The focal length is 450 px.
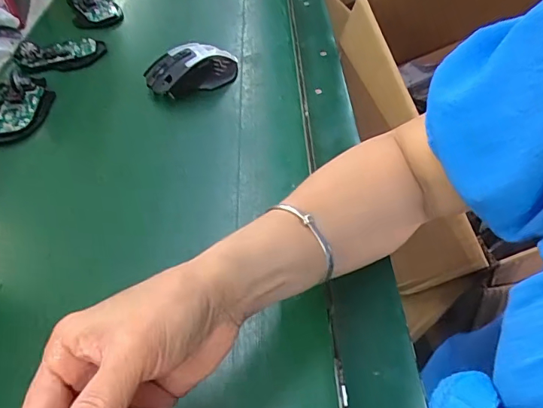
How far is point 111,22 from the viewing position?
69.3cm

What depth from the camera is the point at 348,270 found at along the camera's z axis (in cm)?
31.8

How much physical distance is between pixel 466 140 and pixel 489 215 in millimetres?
49

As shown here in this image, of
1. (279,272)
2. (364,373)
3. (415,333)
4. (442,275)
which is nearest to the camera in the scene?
(279,272)

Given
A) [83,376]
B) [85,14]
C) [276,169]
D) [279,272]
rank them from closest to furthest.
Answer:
[83,376]
[279,272]
[276,169]
[85,14]

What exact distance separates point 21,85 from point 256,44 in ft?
0.971

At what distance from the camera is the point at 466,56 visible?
0.915 ft

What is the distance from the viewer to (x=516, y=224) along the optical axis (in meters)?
0.262

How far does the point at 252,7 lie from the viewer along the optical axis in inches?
27.82

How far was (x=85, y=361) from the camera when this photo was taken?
213 mm

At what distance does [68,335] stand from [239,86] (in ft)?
1.270

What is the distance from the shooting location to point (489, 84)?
254 millimetres

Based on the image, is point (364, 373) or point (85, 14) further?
point (85, 14)

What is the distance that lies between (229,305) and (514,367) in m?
0.151

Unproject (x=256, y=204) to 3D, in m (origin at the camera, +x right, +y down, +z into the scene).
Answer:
(-0.014, 0.000, 0.410)

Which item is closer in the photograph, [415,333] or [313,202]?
[313,202]

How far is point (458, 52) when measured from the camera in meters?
0.287

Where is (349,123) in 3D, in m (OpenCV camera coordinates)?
(0.085, -0.088, 0.490)

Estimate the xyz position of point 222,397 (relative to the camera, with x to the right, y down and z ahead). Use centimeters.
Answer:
(-3.2, 12.7, 29.6)

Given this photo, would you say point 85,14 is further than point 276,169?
Yes

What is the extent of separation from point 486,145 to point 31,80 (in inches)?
20.61

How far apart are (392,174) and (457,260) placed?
7.49 inches

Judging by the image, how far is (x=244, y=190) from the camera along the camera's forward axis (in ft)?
1.376
